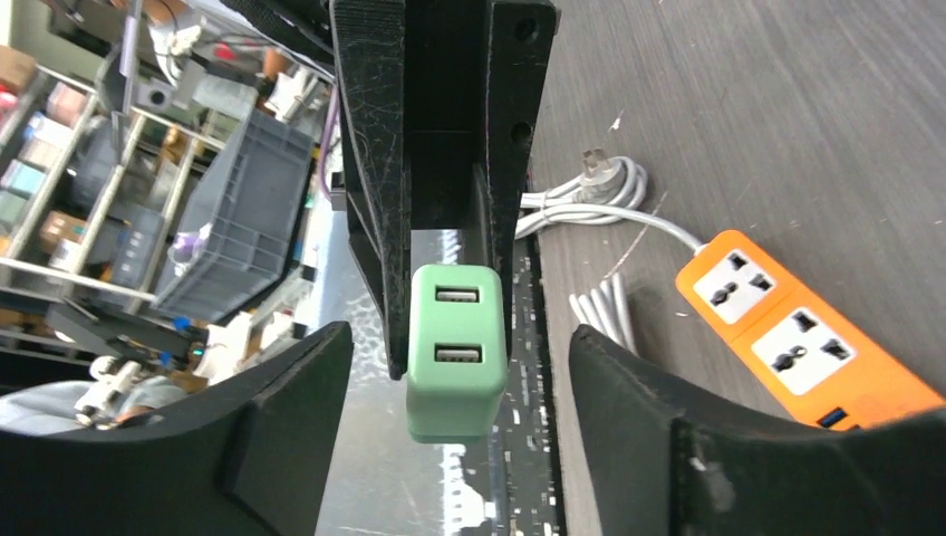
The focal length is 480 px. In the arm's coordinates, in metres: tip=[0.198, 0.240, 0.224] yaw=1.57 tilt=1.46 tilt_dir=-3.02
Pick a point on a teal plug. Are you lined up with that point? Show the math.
Teal plug: pixel (457, 362)
Going straight down, the gripper lands at: (457, 332)
Offset right in the image ≈ 0.015 m
Offset up in the image ≈ -0.017 m
Image right, in the arm's axes = (cos(yaw), sin(yaw)) = (cos(1.57), sin(1.57)) = (0.001, 1.000)
Image up, in the arm's axes = (-sin(yaw), cos(yaw)) = (-1.000, 0.001)
Move = offset right * image right + offset up * image up = 0.015 * (0.001, 1.000) + (-0.017) * (-1.000, 0.001) = (0.017, 0.015) m
New position = tip + move = (0.198, 0.240) + (0.017, 0.015) = (0.215, 0.255) m
Length of the move = sqrt(0.017^2 + 0.015^2) = 0.023 m
Lined up (within 0.02 m)? 0.023 >= 0.02, so no
